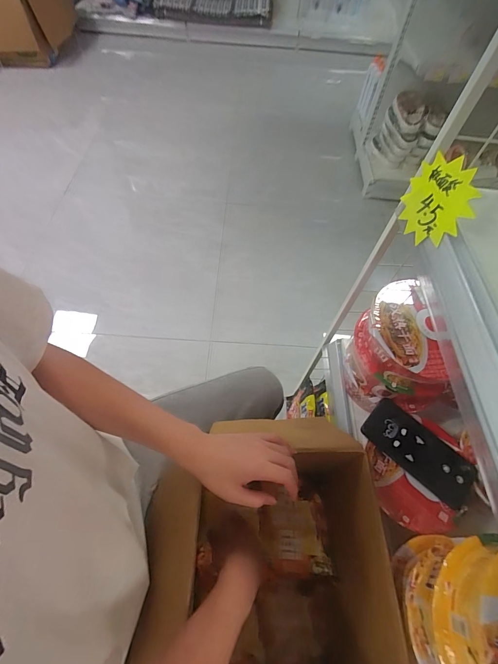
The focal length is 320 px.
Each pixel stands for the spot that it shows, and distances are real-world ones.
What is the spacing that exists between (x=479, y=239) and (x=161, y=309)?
1.173 m

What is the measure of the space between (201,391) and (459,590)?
1.342ft

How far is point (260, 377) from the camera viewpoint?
23.82 inches

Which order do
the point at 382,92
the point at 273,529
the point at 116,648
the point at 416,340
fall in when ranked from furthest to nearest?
the point at 382,92, the point at 273,529, the point at 416,340, the point at 116,648

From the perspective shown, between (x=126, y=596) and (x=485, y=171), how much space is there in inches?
24.30

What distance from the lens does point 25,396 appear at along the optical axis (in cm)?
26.2

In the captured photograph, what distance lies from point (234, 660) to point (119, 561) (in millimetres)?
323

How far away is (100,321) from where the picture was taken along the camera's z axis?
1.256 metres

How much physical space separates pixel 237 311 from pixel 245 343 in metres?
0.163

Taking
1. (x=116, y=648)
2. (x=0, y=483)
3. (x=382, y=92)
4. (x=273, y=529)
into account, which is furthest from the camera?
(x=382, y=92)

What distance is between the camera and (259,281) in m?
1.445

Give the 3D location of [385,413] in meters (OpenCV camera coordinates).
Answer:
(0.215, 0.129, 0.509)

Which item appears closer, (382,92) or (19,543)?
(19,543)

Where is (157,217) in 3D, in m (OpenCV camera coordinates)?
(-0.475, -0.597, 1.685)

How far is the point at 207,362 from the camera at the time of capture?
1.189 metres

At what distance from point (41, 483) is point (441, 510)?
1.637 ft

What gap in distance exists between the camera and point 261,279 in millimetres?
1450

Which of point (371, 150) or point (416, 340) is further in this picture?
point (371, 150)

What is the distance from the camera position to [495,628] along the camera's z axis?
24.1 cm

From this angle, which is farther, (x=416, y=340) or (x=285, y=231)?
(x=285, y=231)

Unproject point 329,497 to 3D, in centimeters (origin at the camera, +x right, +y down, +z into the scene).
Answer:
(14.1, 29.0, 56.8)

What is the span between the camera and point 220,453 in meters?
0.385

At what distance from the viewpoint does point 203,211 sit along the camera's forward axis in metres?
1.730
